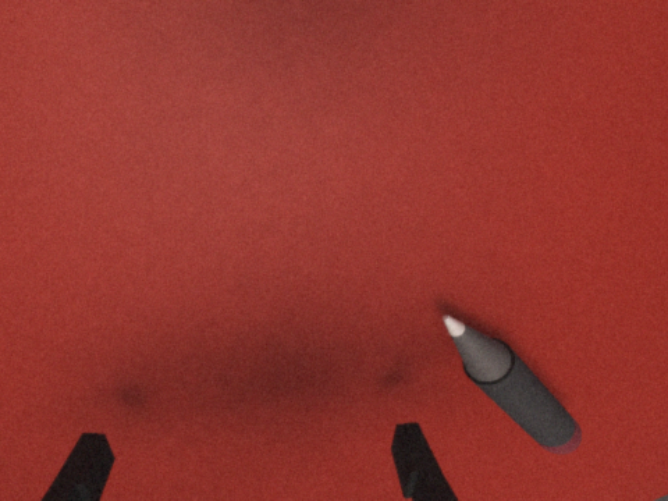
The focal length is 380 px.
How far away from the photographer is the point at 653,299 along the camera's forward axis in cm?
14.0

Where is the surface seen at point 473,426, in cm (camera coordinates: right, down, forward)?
(5.8, 7.4, 16.7)

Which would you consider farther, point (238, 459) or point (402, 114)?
point (238, 459)

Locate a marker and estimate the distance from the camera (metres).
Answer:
(515, 388), 0.127 metres

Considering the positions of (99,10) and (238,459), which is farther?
(238,459)

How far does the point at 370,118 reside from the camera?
0.091 m

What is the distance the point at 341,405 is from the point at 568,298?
0.284 ft

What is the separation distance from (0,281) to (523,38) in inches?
5.72

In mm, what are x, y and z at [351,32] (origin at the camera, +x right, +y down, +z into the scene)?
(3, -46, 80)

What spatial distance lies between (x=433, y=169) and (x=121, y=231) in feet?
0.273

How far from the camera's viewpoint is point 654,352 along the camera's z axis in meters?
0.156

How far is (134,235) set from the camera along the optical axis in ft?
0.314

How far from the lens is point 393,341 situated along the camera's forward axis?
0.433 feet

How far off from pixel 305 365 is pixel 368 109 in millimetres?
86

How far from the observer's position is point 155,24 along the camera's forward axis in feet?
0.238

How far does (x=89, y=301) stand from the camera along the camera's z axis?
0.104 metres

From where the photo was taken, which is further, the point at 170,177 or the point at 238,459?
the point at 238,459

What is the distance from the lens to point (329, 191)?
0.323 feet
